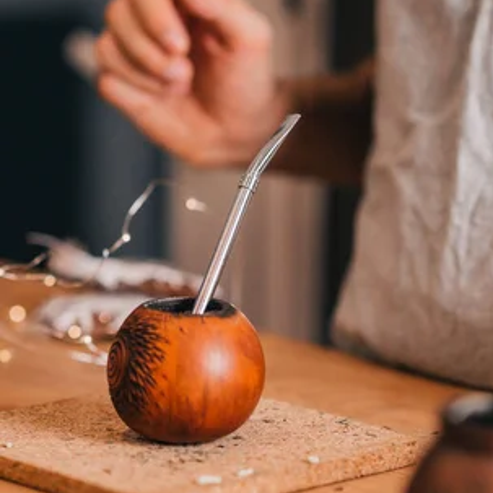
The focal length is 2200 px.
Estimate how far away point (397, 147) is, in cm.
144.3
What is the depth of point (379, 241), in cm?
144.7
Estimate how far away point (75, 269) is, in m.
1.553
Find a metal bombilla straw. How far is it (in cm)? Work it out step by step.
Pixel: (239, 213)
Edges: (192, 313), (290, 114)
Size in the image = sqrt((290 - 192)^2 + (313 - 114)^2) = 222 px
Real size ≈ 11.6 cm
Depth = focal length * real size / size in the image = 2200 * 11.6 / 222 = 115.0 cm
